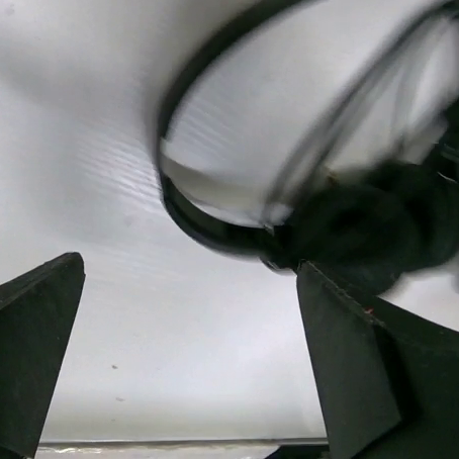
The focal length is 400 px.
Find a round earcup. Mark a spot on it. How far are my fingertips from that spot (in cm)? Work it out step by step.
Where the fingertips would meet: pixel (188, 264), depth ~ 14.9 cm
Round earcup: pixel (437, 201), depth ~ 21.5 cm
Forward = object depth - fingertip depth = 21.5 - 14.9 = 6.6 cm
Right of the fingertips ~ 13.3 cm
Down from the fingertips ~ -2.7 cm
Straight-line distance = sqrt(forward**2 + right**2 + down**2) = sqrt(6.6**2 + 13.3**2 + (-2.7)**2) = 15.1 cm
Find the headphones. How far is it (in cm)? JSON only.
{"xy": [393, 221], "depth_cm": 21.6}
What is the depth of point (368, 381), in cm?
8.5
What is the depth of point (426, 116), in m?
0.229
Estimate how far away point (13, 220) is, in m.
0.198
